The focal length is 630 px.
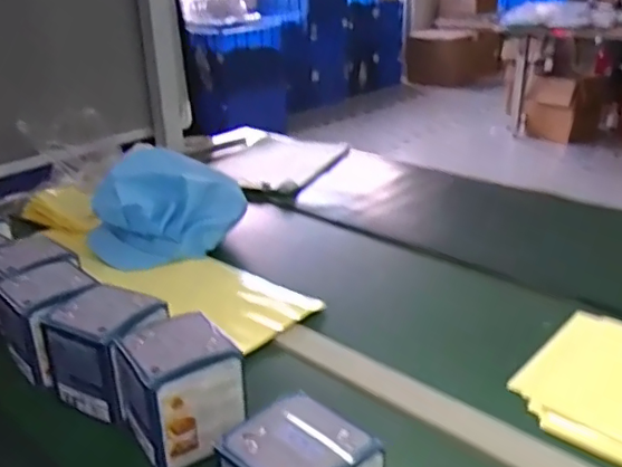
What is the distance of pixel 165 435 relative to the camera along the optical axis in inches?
19.58

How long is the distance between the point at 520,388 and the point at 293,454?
304mm

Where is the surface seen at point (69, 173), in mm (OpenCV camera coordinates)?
(-451, -112, 1187)

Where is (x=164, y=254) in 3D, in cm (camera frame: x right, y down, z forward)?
(-19.9, 2.8, 86.2)

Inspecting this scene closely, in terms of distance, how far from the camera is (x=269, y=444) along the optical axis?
1.337 feet

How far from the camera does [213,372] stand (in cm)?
50.9

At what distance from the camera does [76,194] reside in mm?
1099

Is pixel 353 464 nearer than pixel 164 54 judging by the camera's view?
Yes

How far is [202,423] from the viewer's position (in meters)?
0.513

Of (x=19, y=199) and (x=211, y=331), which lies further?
(x=19, y=199)

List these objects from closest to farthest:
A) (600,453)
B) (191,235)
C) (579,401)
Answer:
(600,453) < (579,401) < (191,235)

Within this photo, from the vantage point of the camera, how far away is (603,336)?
2.243 feet

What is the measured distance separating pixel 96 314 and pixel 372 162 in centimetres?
85.0

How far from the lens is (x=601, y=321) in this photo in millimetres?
701

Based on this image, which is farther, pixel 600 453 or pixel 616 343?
pixel 616 343

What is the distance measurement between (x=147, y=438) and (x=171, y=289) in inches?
14.65

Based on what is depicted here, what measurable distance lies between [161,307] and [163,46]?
2.695 ft

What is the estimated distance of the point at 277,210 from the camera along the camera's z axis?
1.155 metres

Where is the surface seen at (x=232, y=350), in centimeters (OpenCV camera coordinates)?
(-6.4, 9.5, 51.8)

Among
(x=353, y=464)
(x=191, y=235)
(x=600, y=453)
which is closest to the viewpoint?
(x=353, y=464)

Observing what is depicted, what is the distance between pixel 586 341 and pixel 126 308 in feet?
1.560

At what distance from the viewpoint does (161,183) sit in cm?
88.4

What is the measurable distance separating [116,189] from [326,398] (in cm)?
44.0
